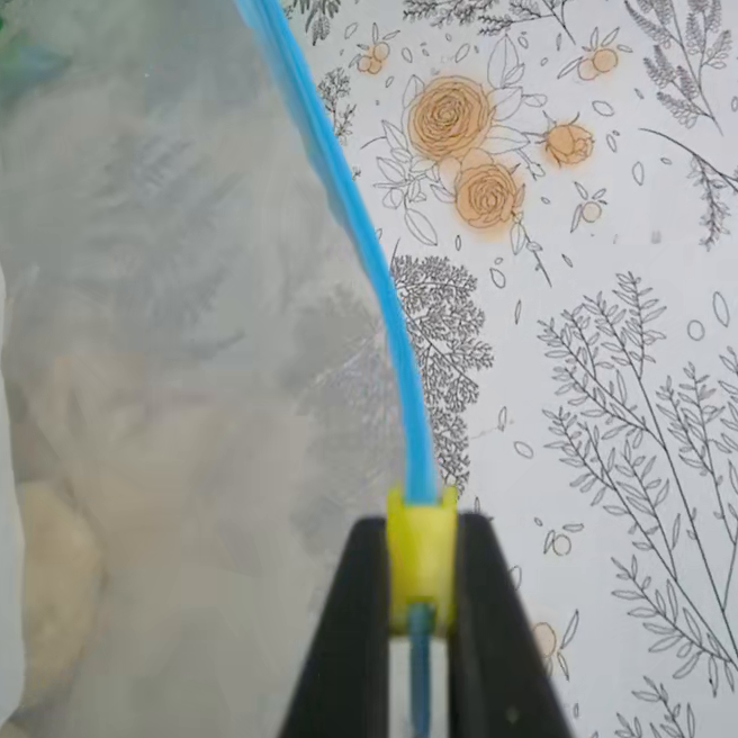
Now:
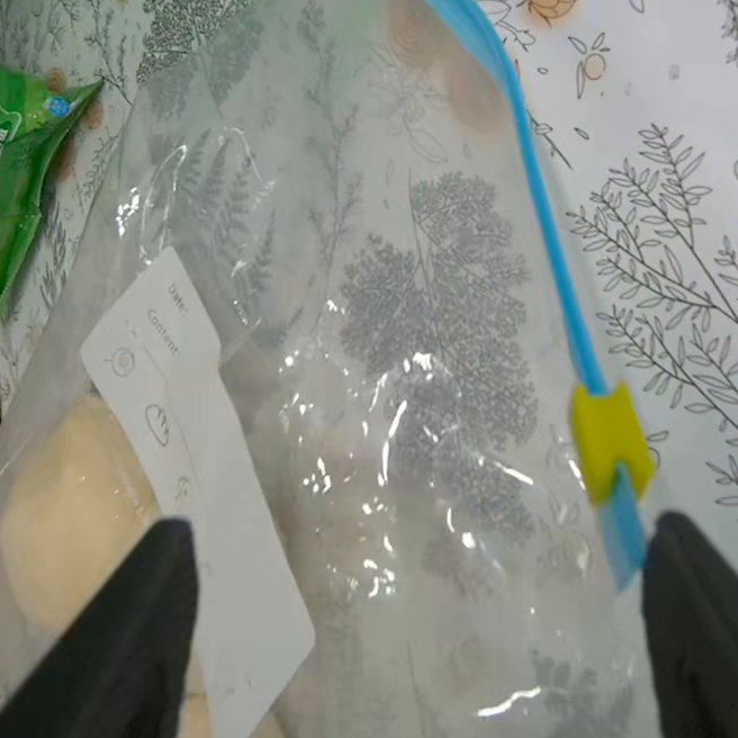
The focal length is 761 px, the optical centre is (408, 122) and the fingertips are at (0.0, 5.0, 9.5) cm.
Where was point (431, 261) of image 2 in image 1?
[397, 326]
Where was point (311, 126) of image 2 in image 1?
[306, 173]
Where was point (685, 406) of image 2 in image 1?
[603, 506]
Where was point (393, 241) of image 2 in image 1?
[363, 298]
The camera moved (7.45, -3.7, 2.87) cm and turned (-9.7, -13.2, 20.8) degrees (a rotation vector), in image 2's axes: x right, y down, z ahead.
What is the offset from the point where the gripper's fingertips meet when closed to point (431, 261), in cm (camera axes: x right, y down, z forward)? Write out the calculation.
Match in image 1: (397, 326)
Lens distortion: small
Without the rotation = (397, 326) rotated by (9.7, 13.2, -20.8) degrees = (620, 158)
Parallax in x = 620 − 431 = 189 px
Pixels from centre = 620 − 408 = 212 px
Depth = (focal length × move right − pixels from centre × move ahead) / parallax = (761 × 7.45 − 212 × 2.87) / 189 = (5669.45 − 608.44) / 189 = 5061.01 / 189 = 26.8 cm
Right of the camera ≈ 0.8 cm
Down from the camera ≈ 4.6 cm
Offset = (right, down, depth) − fingertips = (0.8, 4.6, 26.8) − (0.0, 5.0, 9.5) = (0.8, -0.4, 17.3) cm
Between the fingers? no
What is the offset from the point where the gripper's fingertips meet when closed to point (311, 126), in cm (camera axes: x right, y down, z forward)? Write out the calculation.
Match in image 1: (306, 173)
Lens distortion: small
Without the rotation = (306, 173) rotated by (9.7, 13.2, -20.8) degrees = (480, 47)
Parallax in x = 480 − 311 = 169 px
Pixels from centre = 480 − 408 = 72 px
Depth = (focal length × move right − pixels from centre × move ahead) / parallax = (761 × 7.45 − 72 × 2.87) / 169 = (5669.45 − 206.64) / 169 = 5462.81 / 169 = 32.3 cm
Right of the camera = (x − centre x) × depth / focal length = (311 − 408) × 32.3 / 761 = -4.1 cm
Down from the camera = (y − centre y) × depth / focal length = (126 − 122) × 32.3 / 761 = 0.2 cm
Offset = (right, down, depth) − fingertips = (-4.1, 0.2, 32.3) − (0.0, 5.0, 9.5) = (-4.1, -4.8, 22.8) cm
Between the fingers? no
